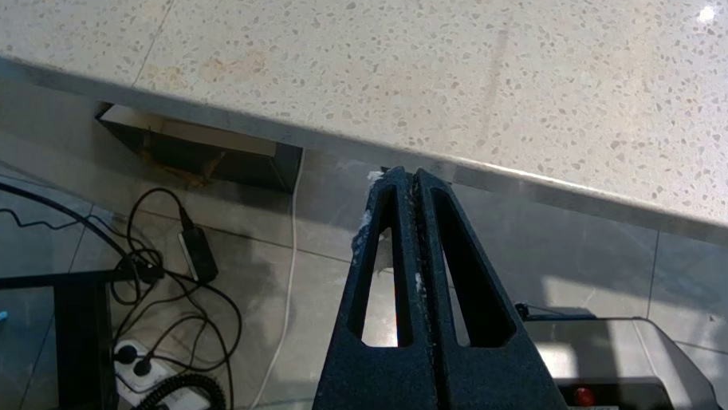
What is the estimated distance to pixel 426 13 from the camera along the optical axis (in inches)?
10.94

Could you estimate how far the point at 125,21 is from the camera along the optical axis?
27.4cm

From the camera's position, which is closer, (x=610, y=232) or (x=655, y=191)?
(x=655, y=191)

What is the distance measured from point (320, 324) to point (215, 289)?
0.752 feet

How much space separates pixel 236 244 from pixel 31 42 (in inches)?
32.73

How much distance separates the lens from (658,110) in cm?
26.9

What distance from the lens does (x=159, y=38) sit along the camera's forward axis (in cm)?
27.2

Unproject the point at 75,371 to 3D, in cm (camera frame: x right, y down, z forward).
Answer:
(-54.4, 31.5, 95.2)

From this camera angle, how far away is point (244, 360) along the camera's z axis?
1.036 m

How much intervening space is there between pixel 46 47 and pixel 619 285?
1046 millimetres

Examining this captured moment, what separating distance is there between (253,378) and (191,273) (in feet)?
0.826

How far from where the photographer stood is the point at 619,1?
0.282 metres

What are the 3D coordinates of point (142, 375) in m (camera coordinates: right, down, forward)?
(-0.443, 0.342, 1.014)

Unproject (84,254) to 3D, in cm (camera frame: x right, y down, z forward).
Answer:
(-62.1, 11.2, 113.2)

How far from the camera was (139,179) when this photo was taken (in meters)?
1.092

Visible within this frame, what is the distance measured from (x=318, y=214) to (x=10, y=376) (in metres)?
0.752

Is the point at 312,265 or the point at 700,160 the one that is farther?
the point at 312,265

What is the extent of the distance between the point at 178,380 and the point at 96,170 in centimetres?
45.4

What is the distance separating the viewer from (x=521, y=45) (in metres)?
0.275

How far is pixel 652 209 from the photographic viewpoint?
263mm

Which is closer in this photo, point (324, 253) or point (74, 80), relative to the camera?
point (74, 80)
